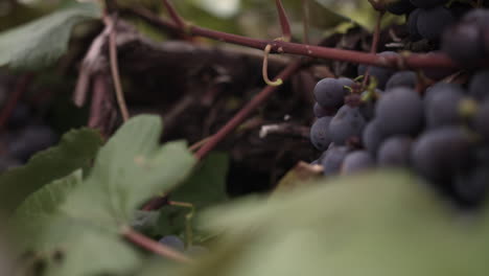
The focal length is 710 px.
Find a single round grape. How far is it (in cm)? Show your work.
Location: (442, 154)
Edge pixels: (415, 167), (470, 140)
Size in the image = sqrt((470 - 415)**2 + (167 - 140)**2) = 61 px
Actual size ~ 1.5 cm
Distance from the camera = focal length * actual size / size in the image = 710 * 1.5 / 61 = 17.5 cm
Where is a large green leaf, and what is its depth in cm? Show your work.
Location: (130, 174)
Edge pixels: (72, 216), (183, 142)
Size in the image = sqrt((183 - 72)**2 + (216 - 142)**2) = 133 px
Actual size ~ 3.8 cm
Distance from the camera = focal length * actual size / size in the image = 710 * 3.8 / 133 = 20.3 cm
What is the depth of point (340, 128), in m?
0.199
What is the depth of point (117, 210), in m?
0.197
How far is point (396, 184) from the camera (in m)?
0.158
